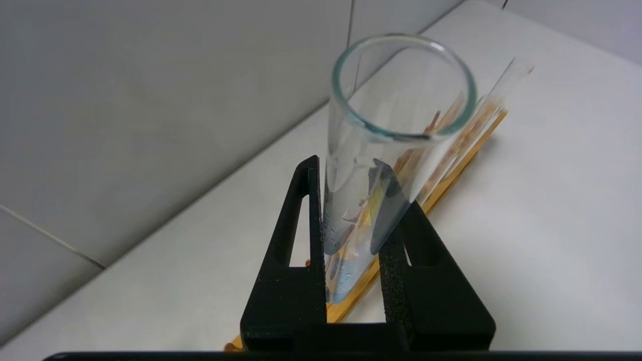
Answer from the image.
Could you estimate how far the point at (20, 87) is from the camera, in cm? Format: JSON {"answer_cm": 20}
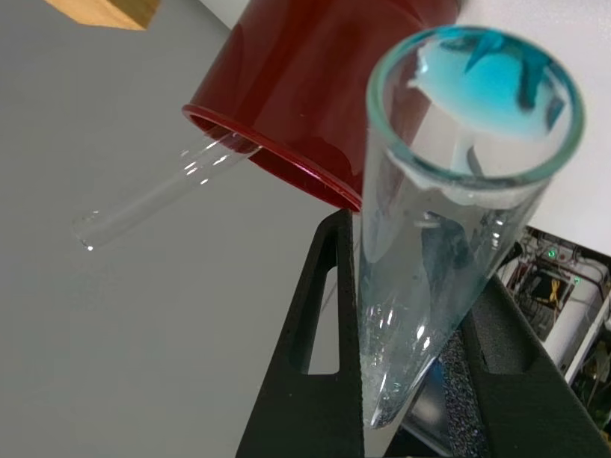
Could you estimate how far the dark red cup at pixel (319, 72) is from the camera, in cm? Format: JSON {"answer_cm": 16}
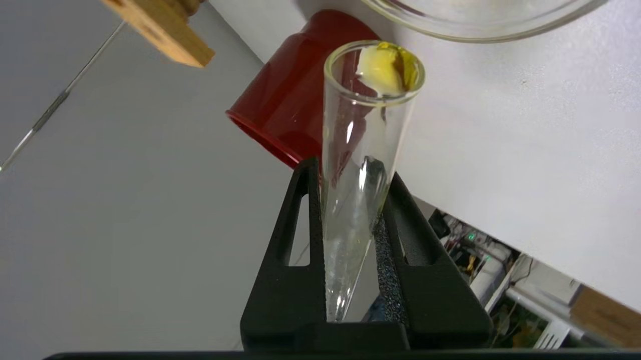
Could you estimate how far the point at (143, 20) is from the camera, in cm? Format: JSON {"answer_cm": 12}
